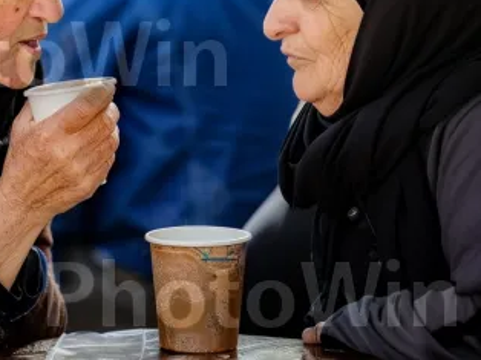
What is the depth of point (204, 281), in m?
4.262
